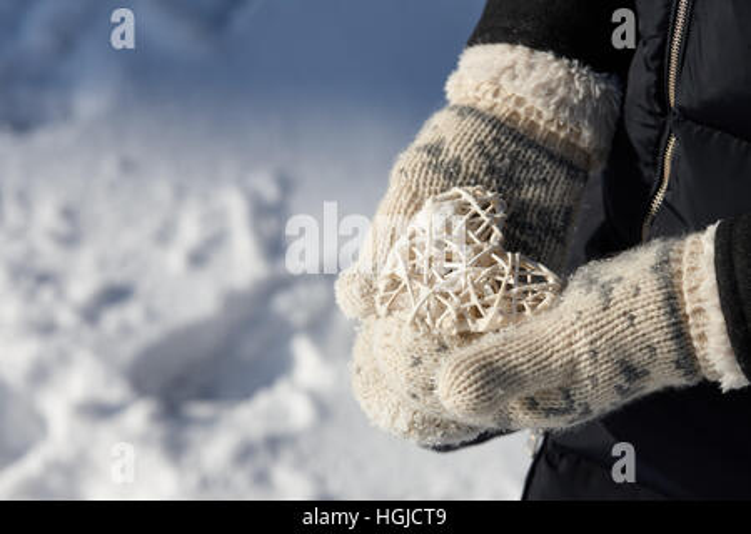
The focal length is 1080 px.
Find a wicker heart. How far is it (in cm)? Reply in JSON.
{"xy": [461, 269], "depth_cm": 65.4}
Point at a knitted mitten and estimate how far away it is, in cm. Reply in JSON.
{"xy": [501, 154], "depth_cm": 71.0}
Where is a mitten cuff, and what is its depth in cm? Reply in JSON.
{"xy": [541, 99], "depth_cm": 70.2}
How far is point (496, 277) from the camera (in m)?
0.65
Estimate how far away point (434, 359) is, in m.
0.64
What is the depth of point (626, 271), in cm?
62.8
